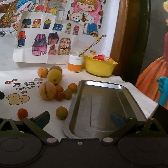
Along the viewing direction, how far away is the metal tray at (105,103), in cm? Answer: 28.7 centimetres.
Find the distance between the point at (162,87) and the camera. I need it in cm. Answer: 54.7 centimetres.
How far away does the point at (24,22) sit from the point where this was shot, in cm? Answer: 31.7 centimetres.
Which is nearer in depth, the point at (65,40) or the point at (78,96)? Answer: The point at (78,96).
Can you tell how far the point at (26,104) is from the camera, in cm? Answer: 20.9 centimetres.
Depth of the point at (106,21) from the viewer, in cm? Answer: 58.7 centimetres.
